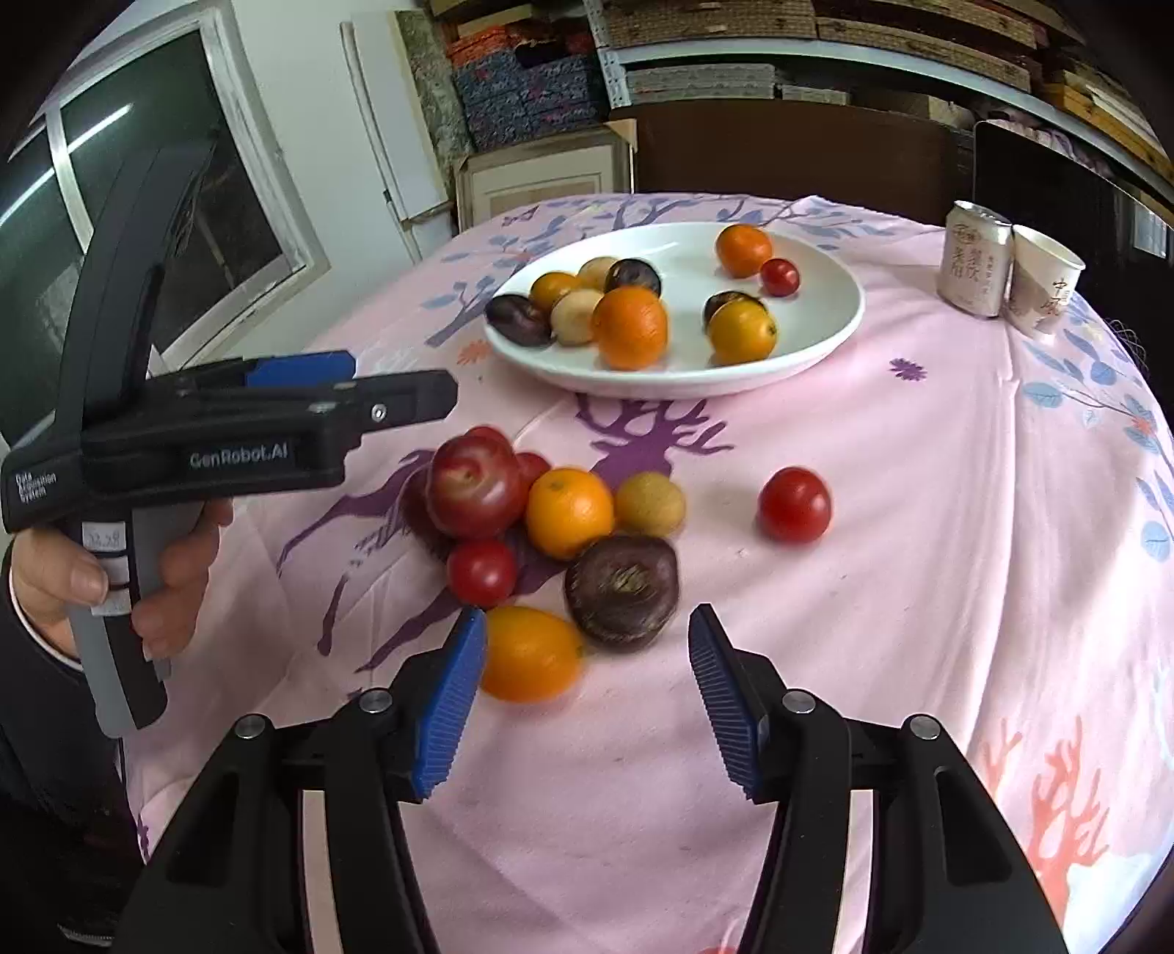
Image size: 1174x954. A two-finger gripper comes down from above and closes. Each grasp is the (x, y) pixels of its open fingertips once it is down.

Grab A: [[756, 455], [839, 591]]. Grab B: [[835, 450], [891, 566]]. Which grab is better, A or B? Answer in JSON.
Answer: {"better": "A", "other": "misses"}

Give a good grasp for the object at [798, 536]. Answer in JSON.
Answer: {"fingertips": [[733, 502], [851, 533]]}

